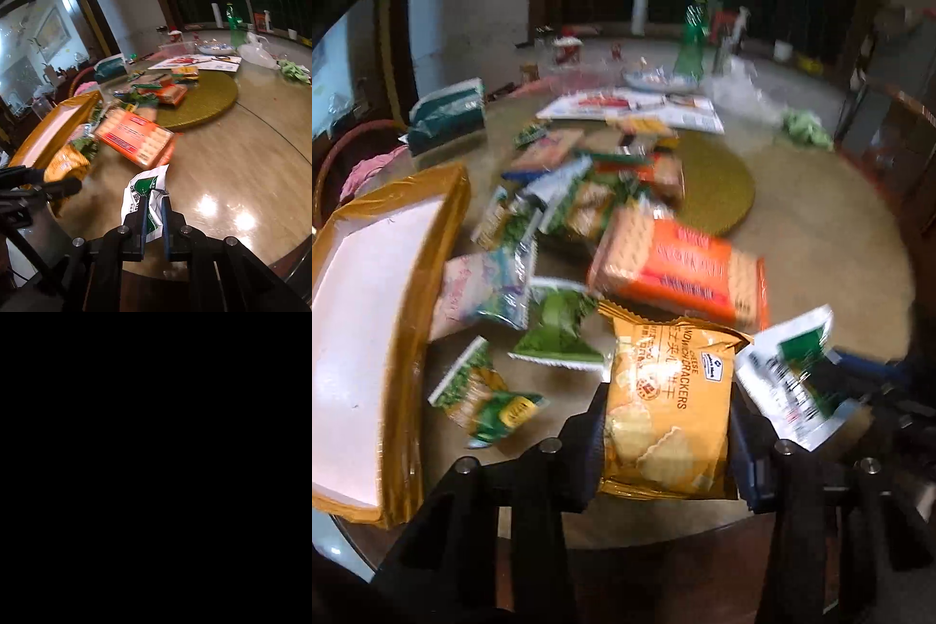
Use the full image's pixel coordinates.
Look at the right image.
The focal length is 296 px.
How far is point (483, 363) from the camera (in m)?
0.141
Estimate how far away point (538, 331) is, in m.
0.152
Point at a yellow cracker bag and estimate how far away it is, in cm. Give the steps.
Position in the image: (665, 403)
Opposite edges: (607, 399), (729, 408)
Size in pixels = sqrt((729 - 607)^2 + (408 - 399)^2) = 122 px
Real size ≈ 4.3 cm
Distance = focal length * real size / size in pixels = 296 * 4.3 / 122 = 10.4 cm
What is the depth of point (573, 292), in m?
0.168
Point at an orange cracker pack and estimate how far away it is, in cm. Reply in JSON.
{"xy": [684, 273], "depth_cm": 17.9}
